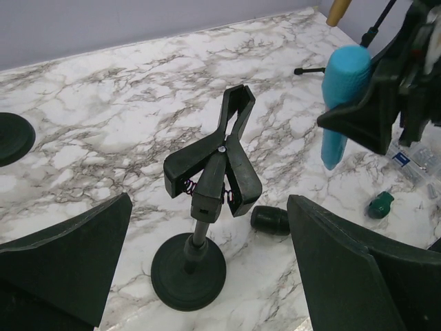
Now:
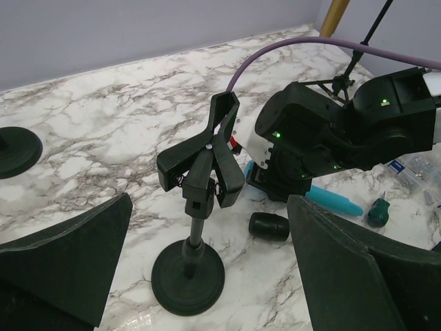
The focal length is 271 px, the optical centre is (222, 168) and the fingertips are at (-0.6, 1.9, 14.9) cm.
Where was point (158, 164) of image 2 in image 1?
[165, 167]
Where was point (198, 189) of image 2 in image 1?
[210, 198]
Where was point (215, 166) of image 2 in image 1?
[227, 171]
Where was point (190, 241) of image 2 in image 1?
[193, 240]
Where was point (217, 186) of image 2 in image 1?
[230, 193]
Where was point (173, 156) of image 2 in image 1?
[182, 161]
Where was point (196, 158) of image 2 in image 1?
[207, 163]
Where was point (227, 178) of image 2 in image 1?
[243, 187]
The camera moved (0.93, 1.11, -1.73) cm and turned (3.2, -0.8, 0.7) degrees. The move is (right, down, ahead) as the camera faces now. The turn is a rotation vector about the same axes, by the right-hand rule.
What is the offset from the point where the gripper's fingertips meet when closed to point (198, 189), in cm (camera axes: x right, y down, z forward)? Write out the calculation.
Same point in image 1: (210, 198)
Lens distortion: small
Without the rotation = (210, 198) rotated by (-3.2, 0.8, -0.7) degrees = (214, 214)
Disparity in y = 214 - 189 = 25 px
Pixels from centre = 214 - 168 = 46 px
Depth = (focal length · move down - pixels from centre · move ahead) / disparity = (271 · 1.11 - 46 · (-1.73)) / 25 = (300.81 - (-79.58)) / 25 = 380.39 / 25 = 15.2 cm
Right of the camera = (x - centre x) · depth / focal length = (198 - 222) · 15.2 / 271 = -1.3 cm
Down from the camera = (y - centre y) · depth / focal length = (189 - 168) · 15.2 / 271 = 1.2 cm
Offset = (right, down, depth) - fingertips = (-1.3, 1.2, 15.2) - (-0.6, 1.9, 14.9) = (-0.7, -0.7, 0.3) cm
Would closing now pinch that exact spot? maybe
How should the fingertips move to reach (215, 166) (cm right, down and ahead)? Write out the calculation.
Same point in image 1: (227, 171)
Lens distortion: small
Without the rotation = (227, 171) rotated by (-3.2, 0.8, -0.7) degrees = (231, 186)
Disparity in y = 186 - 166 = 20 px
Pixels from centre = 186 - 168 = 18 px
Depth = (focal length · move down - pixels from centre · move ahead) / disparity = (271 · 1.11 - 18 · (-1.73)) / 20 = (300.81 - (-31.14)) / 20 = 331.95 / 20 = 16.6 cm
Right of the camera = (x - centre x) · depth / focal length = (215 - 222) · 16.6 / 271 = -0.4 cm
Down from the camera = (y - centre y) · depth / focal length = (166 - 168) · 16.6 / 271 = -0.1 cm
Offset = (right, down, depth) - fingertips = (-0.4, -0.1, 16.6) - (-0.6, 1.9, 14.9) = (0.2, -2.0, 1.7) cm
Would closing now pinch that exact spot? no
